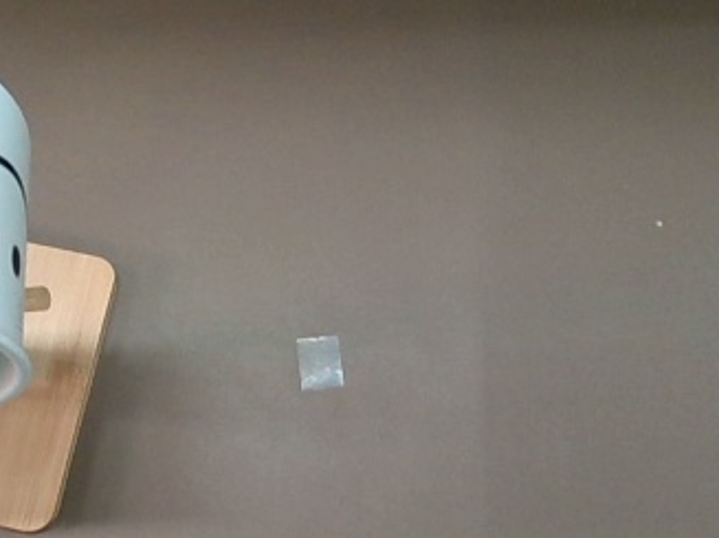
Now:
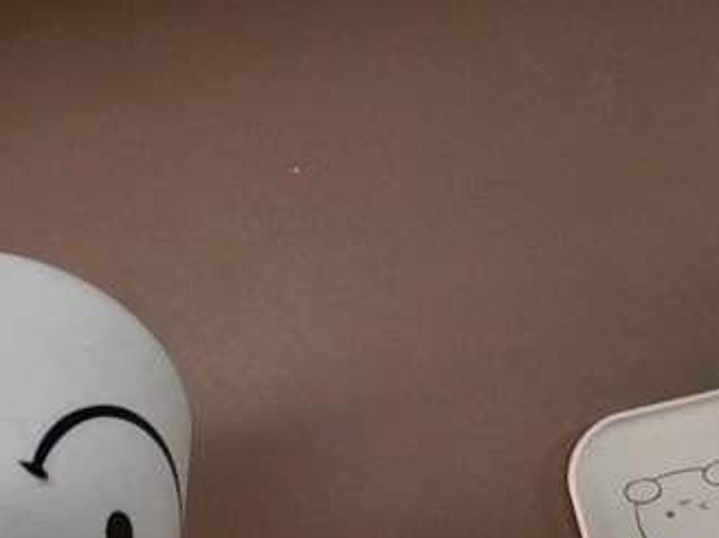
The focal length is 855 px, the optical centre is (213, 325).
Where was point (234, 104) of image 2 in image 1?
[618, 151]
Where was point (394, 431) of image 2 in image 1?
[695, 477]
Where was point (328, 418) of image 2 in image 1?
[638, 447]
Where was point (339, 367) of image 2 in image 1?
[658, 406]
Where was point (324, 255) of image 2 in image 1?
[668, 305]
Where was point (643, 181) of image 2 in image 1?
out of view
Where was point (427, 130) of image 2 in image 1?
out of view
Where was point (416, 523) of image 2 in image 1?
out of view
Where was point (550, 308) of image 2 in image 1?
out of view
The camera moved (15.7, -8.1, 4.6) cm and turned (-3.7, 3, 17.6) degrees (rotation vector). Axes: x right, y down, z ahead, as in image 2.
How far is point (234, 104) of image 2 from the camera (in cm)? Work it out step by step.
Match in image 1: (618, 151)
Lens distortion: small
With the camera's turn undone = (618, 151) rotated by (3.7, -3, -17.6) degrees = (493, -10)
Disparity in x = 493 - 234 = 259 px
Pixels from centre = 493 - 213 = 280 px
Depth = (focal length × move right - pixels from centre × move ahead) / disparity = (855 × 15.7 - 280 × 4.6) / 259 = (13423.5 - 1288) / 259 = 12135.5 / 259 = 46.9 cm
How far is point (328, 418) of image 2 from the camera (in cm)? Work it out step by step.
Match in image 1: (638, 447)
Lens distortion: small
With the camera's turn undone = (638, 447) rotated by (3.7, -3, -17.6) degrees = (591, 266)
Disparity in x = 591 - 328 = 263 px
Pixels from centre = 591 - 213 = 378 px
Depth = (focal length × move right - pixels from centre × move ahead) / disparity = (855 × 15.7 - 378 × 4.6) / 263 = (13423.5 - 1738.8) / 263 = 11684.7 / 263 = 44.4 cm
